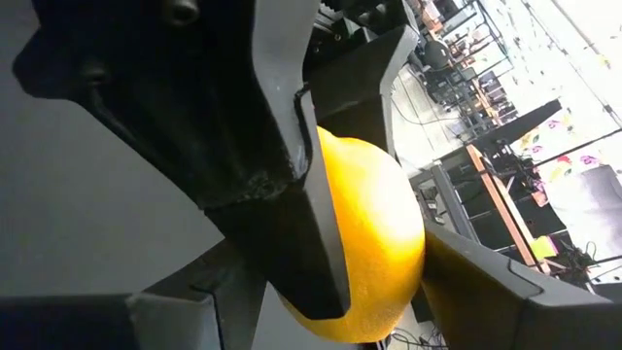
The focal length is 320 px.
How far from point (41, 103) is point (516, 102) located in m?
5.17

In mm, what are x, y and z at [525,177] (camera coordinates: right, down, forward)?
(2001, 8, 2961)

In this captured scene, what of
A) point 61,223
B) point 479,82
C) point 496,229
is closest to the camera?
point 61,223

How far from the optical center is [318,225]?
2.45 inches

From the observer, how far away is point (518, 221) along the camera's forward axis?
7.496ft

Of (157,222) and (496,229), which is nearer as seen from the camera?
(157,222)

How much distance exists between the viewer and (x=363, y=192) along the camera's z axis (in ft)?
0.26

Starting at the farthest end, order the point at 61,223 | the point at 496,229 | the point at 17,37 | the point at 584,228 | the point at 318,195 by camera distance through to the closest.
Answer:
the point at 584,228 > the point at 496,229 > the point at 17,37 > the point at 61,223 > the point at 318,195

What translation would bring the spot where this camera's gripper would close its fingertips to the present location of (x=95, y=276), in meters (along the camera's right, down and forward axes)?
(-0.162, 0.051, 0.109)

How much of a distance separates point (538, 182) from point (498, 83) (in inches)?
85.23

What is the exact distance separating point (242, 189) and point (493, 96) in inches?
210.21

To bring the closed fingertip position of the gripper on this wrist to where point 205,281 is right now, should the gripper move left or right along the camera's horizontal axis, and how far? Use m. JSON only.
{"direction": "left", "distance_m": 0.032}

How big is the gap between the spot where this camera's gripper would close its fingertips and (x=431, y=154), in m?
4.54

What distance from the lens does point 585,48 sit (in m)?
3.86

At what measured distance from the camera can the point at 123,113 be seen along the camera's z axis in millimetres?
60

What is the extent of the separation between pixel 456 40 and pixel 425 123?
1.47 m

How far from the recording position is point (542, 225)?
9.727 feet

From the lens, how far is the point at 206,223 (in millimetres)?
305

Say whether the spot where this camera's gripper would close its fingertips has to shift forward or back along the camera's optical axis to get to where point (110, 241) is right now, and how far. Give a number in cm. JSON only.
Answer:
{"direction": "forward", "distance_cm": 12.5}

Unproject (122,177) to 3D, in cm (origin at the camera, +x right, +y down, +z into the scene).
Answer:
(-16.0, 0.1, 26.3)

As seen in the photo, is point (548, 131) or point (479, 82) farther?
point (479, 82)

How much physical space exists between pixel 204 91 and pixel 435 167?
298.5 cm

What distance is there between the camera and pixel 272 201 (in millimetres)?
62

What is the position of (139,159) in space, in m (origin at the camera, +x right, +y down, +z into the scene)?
(-0.156, -0.015, 0.281)

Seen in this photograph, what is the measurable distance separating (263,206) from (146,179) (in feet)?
0.84

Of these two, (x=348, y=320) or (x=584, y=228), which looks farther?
(x=584, y=228)

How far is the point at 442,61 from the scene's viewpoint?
4633 millimetres
